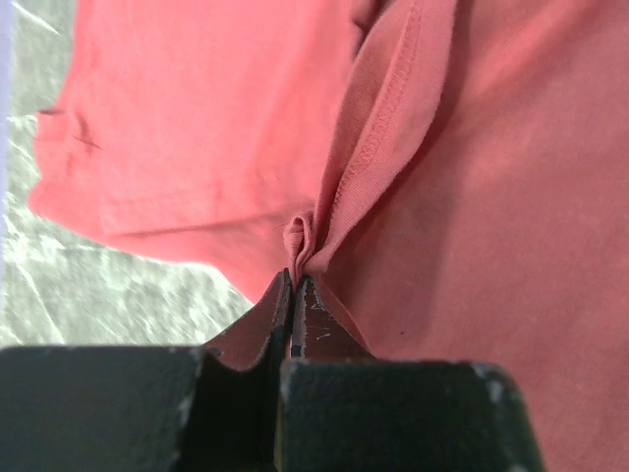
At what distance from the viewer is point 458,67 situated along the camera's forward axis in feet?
0.485

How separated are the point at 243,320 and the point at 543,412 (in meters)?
0.127

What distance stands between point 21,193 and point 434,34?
35.2cm

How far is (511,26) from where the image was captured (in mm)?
139

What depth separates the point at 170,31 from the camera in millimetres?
226

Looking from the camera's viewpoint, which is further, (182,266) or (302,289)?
(182,266)

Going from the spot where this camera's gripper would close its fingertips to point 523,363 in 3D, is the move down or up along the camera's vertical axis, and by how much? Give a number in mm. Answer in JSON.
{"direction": "down", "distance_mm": 31}

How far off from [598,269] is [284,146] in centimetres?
14.5

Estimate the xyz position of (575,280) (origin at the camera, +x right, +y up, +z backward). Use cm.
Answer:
(9.7, -1.6, -14.1)

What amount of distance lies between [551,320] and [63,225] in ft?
1.008

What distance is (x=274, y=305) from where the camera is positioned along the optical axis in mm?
109

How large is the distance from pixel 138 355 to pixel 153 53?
24.9cm

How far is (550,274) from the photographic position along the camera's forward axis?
0.145 m

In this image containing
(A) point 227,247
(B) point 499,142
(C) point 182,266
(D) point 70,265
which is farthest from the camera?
(D) point 70,265

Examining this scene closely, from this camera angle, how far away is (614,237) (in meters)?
0.136

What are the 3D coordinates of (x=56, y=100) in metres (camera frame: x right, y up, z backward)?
(-0.198, 0.106, -0.293)

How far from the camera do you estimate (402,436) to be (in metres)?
0.030

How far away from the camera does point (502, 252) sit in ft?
0.494

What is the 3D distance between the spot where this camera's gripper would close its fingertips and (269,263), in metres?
0.059

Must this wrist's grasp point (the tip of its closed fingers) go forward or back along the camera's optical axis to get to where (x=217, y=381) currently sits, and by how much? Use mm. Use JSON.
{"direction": "back", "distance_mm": 107}

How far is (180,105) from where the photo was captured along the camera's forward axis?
0.747 feet

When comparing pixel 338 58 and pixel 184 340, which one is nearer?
pixel 338 58

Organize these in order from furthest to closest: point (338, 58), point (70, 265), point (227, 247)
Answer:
point (70, 265) > point (227, 247) > point (338, 58)

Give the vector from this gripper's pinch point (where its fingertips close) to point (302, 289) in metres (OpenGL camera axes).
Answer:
(0.002, 0.001, 0.023)

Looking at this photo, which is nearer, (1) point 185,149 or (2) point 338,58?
(2) point 338,58

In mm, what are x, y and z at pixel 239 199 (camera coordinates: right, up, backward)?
(-40, 21, -210)
